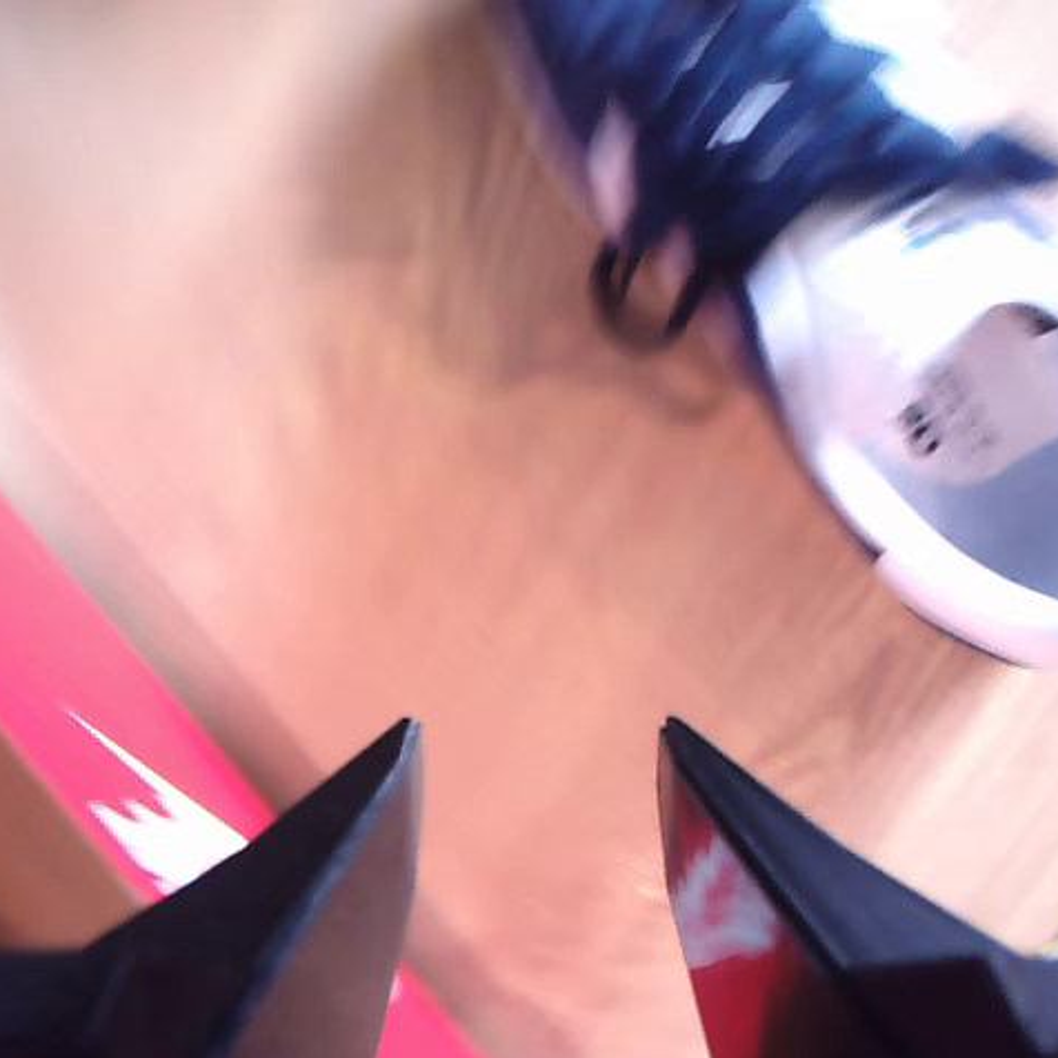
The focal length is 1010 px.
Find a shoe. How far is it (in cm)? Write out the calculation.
Location: (892, 254)
Endpoints: (776, 397), (1046, 156)
Span in pixels = √((1046 - 776)² + (397 - 156)²) = 362 px
Real span ≈ 8.6 cm
Depth = focal length × real span / span in pixels = 1010 × 8.6 / 362 = 24.0 cm
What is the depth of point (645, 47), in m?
0.247
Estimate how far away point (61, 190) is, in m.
0.336
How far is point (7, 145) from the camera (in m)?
0.337
